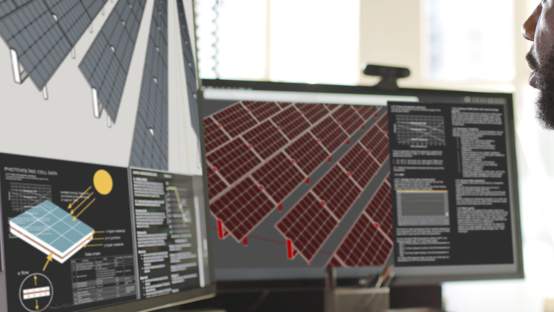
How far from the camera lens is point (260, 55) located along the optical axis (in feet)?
14.7

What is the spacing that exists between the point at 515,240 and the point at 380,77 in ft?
1.45

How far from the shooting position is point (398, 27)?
4.10 meters

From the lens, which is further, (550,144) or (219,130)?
(550,144)

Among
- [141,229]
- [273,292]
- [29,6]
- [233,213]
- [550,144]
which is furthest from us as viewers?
[550,144]

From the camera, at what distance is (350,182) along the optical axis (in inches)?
47.5

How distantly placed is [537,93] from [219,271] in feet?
2.14

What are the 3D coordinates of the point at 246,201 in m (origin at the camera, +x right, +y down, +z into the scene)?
(-0.06, 0.09, 1.17)

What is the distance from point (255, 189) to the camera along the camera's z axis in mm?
1174

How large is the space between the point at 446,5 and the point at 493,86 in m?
0.66

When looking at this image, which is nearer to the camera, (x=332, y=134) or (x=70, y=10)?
(x=70, y=10)

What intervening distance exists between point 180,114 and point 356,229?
1.40ft

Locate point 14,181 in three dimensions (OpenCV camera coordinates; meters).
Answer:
(-0.25, 0.02, 0.62)

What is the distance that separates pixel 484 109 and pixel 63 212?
2.93 ft

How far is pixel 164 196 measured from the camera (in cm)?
87

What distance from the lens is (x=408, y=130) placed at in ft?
4.04

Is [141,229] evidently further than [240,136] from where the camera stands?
No

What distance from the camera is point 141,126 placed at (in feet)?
2.77

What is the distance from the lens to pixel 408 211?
1.19 m

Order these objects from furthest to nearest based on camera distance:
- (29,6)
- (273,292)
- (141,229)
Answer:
(273,292) > (141,229) > (29,6)

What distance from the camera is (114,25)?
31.9 inches

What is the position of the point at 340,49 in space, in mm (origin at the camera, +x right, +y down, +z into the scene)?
(451, -758, 4295)

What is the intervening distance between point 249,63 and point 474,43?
1.62m
